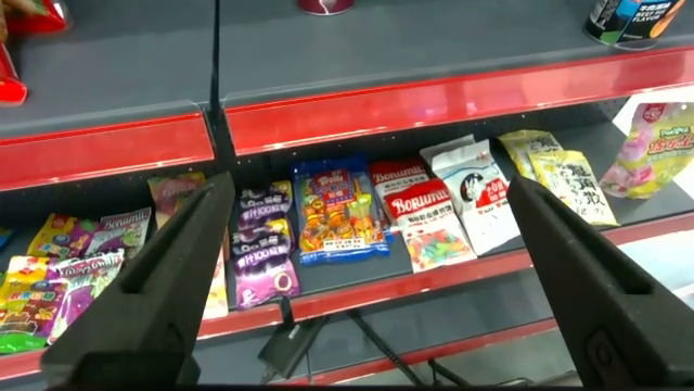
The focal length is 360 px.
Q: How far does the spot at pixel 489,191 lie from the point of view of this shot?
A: ~70.0 cm.
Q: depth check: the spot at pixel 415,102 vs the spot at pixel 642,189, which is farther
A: The spot at pixel 642,189.
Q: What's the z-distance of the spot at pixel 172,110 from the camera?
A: ~28.8 cm.
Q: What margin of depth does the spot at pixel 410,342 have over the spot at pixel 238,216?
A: ~24.7 cm.
